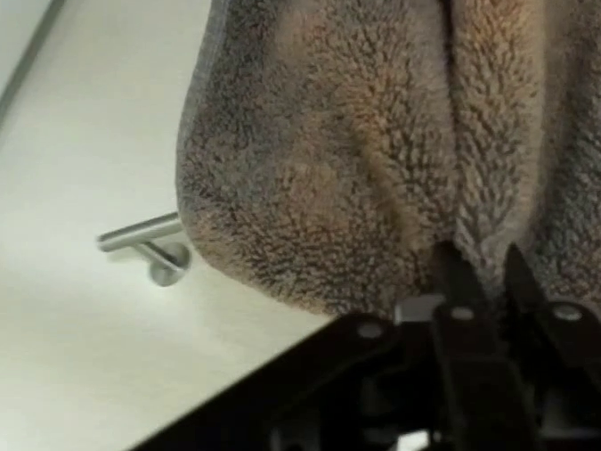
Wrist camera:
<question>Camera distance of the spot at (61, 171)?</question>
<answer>Maybe 38.1 inches.</answer>
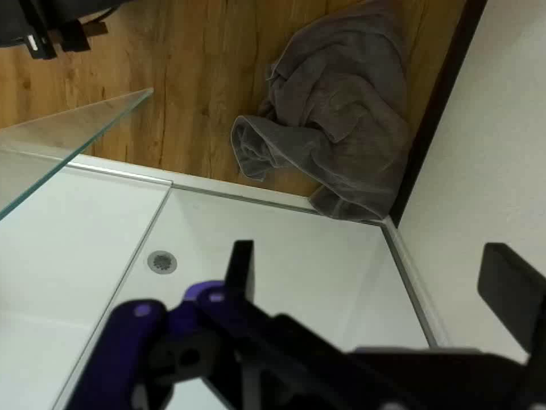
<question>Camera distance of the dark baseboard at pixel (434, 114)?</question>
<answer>Maybe 51.5 inches.</answer>
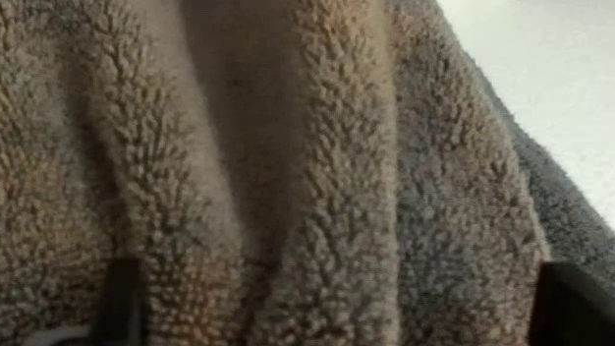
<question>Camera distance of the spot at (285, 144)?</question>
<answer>Maybe 6.9 inches.</answer>
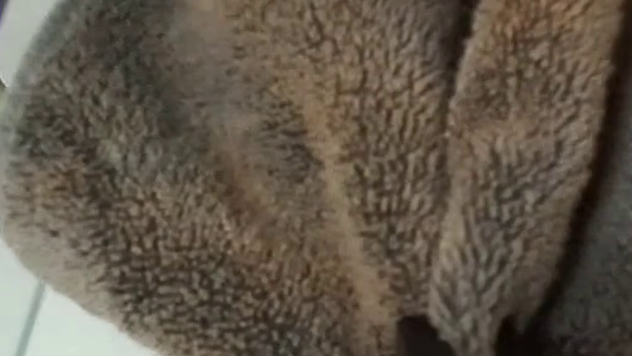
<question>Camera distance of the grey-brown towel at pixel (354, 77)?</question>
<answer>Maybe 6.5 inches.</answer>
